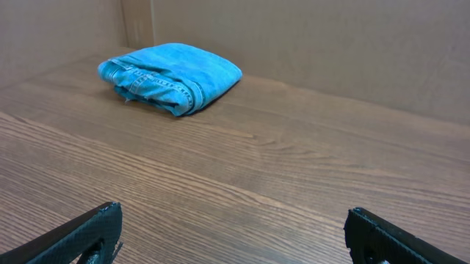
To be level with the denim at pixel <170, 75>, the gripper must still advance 14 in.
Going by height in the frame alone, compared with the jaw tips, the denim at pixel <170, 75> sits higher.
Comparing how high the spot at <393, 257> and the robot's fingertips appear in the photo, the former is lower.
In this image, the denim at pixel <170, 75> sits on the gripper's left.
